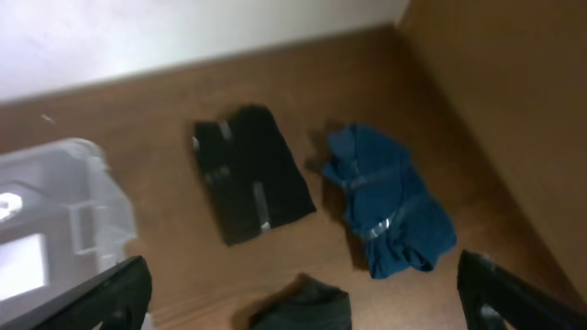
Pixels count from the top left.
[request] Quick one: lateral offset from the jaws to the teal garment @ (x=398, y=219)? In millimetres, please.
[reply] 142 millimetres right, more or less.
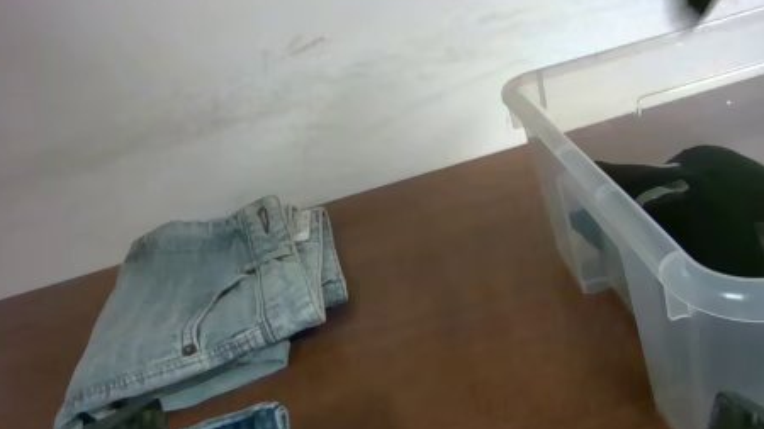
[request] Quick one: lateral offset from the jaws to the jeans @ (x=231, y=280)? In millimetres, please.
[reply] 182 millimetres left, more or less.
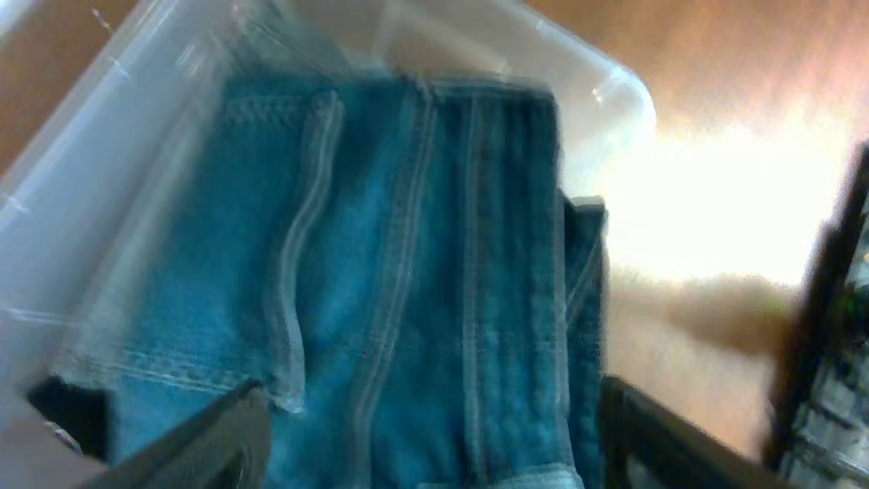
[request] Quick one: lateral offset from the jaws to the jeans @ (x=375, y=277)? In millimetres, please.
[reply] 28 millimetres left, more or less.
